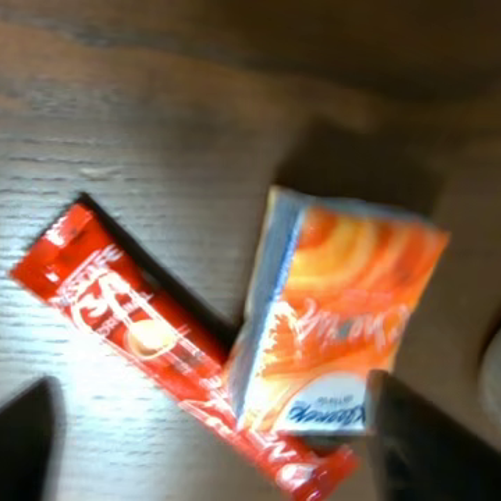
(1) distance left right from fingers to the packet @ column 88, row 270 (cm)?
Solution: 3.9 cm to the left
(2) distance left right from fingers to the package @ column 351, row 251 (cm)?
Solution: 4.0 cm to the right
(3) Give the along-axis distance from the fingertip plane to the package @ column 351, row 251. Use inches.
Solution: about 1.6 in
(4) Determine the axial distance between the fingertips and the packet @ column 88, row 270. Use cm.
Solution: about 6.1 cm
